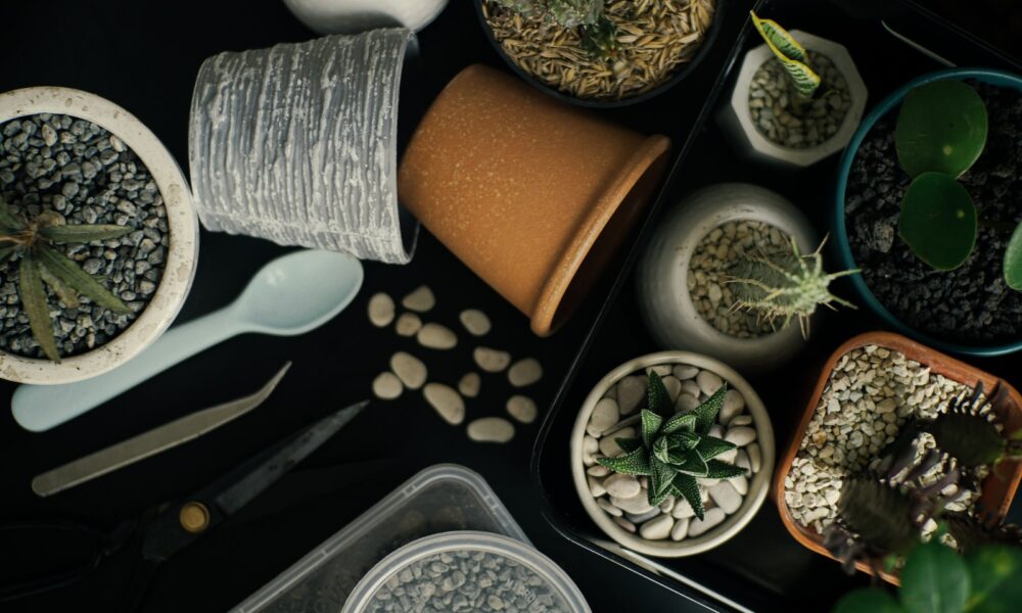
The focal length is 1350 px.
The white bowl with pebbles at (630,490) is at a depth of 20.8 inches.
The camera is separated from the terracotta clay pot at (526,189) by 20.8 inches.
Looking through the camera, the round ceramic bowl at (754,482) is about 20.7 inches away.
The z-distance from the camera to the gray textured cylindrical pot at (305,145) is 20.6 inches.
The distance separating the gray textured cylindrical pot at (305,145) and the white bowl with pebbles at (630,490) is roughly 7.3 inches.
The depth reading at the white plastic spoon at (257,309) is 23.2 inches.
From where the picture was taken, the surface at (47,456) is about 23.1 inches away.
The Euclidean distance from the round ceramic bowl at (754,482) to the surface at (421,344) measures 6.3 inches.
